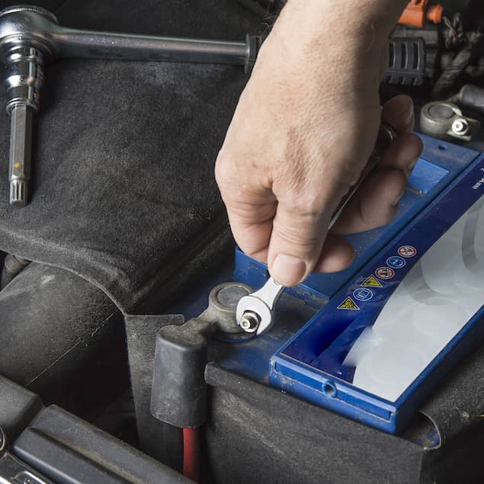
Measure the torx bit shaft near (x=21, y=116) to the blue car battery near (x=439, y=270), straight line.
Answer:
29.8 cm
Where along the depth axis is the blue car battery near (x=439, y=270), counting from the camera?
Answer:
74.9 cm
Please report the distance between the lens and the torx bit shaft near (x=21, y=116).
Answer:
83.3 cm
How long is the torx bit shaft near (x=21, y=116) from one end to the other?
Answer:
10.7 cm
